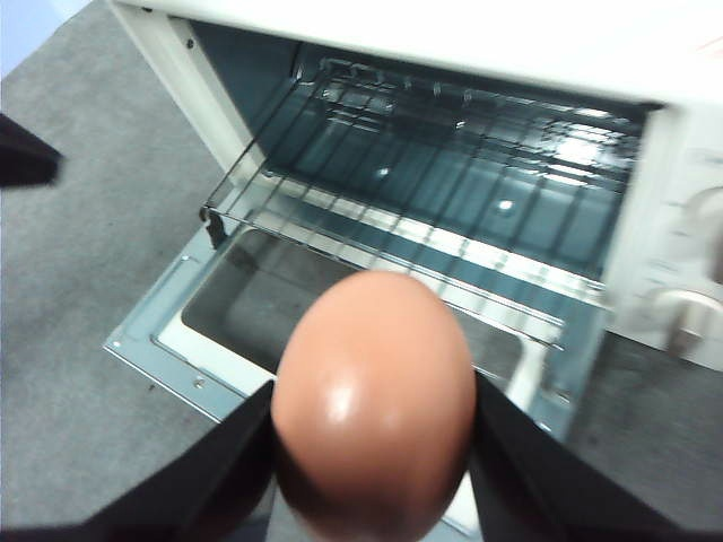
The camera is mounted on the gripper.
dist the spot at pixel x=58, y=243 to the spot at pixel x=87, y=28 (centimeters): 37
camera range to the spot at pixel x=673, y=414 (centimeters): 29
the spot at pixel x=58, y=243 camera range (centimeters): 48
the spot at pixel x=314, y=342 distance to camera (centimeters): 10
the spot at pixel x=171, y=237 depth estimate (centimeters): 45
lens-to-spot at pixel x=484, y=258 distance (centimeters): 32
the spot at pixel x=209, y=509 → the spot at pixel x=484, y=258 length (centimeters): 26
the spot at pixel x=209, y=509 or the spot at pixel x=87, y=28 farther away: spot at pixel x=87, y=28
